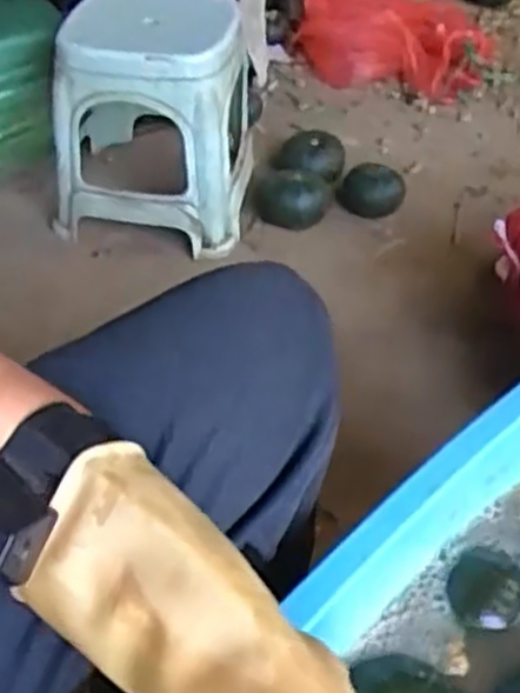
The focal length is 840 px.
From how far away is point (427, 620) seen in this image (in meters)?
0.530

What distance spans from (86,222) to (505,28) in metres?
1.087

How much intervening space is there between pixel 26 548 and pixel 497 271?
998mm

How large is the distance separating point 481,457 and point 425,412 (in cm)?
45.4

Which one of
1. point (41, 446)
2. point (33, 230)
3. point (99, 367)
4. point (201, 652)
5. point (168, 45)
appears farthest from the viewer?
point (33, 230)

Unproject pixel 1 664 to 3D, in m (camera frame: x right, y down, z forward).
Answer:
(-0.130, 0.160, 0.416)

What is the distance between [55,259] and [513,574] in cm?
87.0

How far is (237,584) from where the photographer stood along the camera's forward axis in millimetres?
321

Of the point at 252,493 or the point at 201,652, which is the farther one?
the point at 252,493

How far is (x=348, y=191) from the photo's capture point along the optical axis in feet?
4.234

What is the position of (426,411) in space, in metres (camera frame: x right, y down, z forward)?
(0.198, 0.078, 1.017)

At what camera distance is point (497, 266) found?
1.201 meters

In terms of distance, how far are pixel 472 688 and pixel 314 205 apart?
0.844 m

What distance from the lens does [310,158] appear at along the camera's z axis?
1.340 metres

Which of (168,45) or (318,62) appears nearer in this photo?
(168,45)

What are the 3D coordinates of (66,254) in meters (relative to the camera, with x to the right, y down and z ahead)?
(-0.287, -0.136, 1.233)

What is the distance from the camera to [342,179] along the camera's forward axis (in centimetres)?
131.4

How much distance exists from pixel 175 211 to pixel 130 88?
0.178 m

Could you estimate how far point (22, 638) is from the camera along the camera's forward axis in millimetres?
421

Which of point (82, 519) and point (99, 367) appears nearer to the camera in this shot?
point (82, 519)

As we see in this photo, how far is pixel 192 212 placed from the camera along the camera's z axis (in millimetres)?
1166

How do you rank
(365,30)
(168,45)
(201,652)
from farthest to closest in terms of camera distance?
(365,30) → (168,45) → (201,652)

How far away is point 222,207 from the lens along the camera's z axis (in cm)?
120.8
